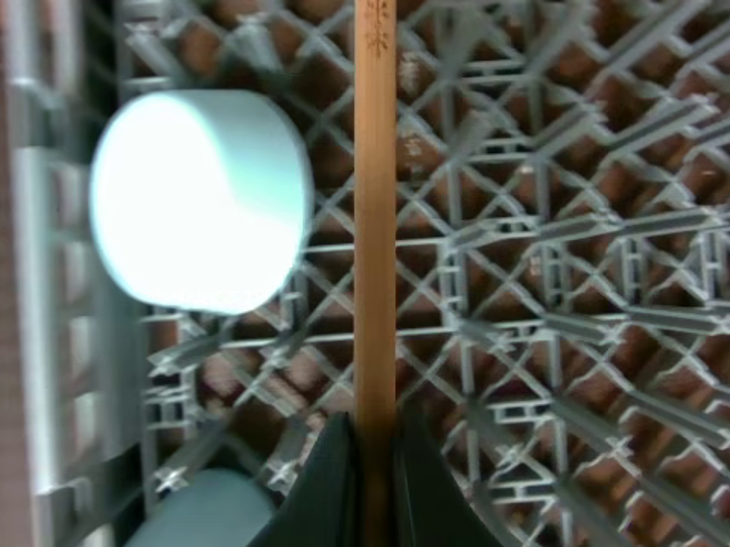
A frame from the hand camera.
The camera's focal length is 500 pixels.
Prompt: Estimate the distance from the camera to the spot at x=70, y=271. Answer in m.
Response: 0.250 m

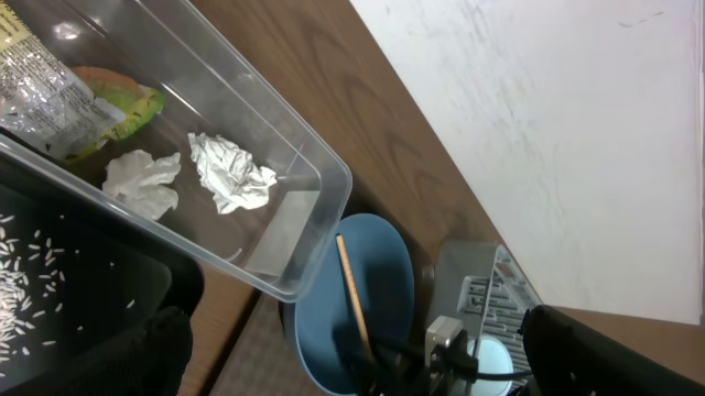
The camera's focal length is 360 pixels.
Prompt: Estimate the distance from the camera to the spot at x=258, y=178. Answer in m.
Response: 0.342 m

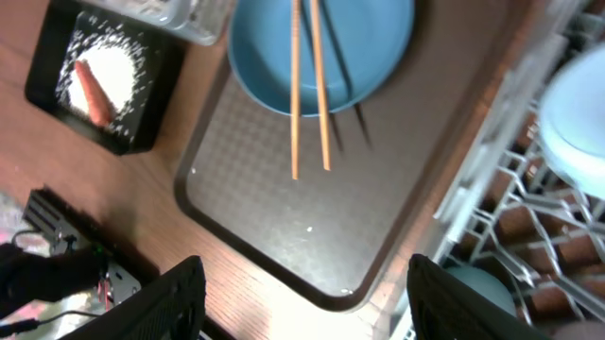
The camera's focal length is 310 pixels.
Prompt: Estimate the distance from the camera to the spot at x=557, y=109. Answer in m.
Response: 0.220 m

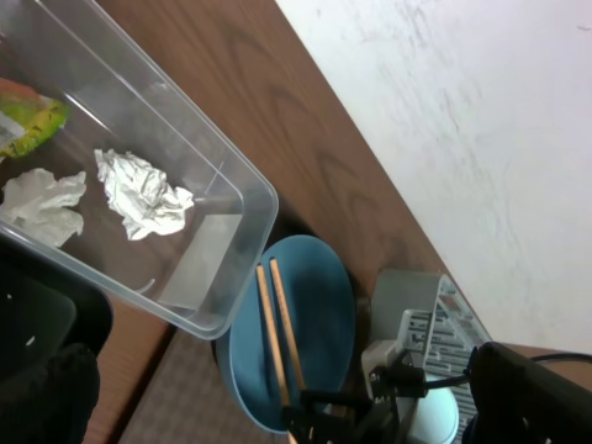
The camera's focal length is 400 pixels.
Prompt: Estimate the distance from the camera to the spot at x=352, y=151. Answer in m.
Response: 0.613 m

